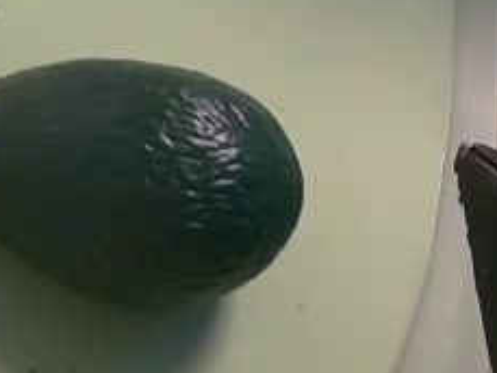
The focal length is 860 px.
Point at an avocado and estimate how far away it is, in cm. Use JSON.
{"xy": [126, 174], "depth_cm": 17.9}
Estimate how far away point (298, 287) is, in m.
0.235
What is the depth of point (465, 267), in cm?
24.5
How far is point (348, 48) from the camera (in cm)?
27.9
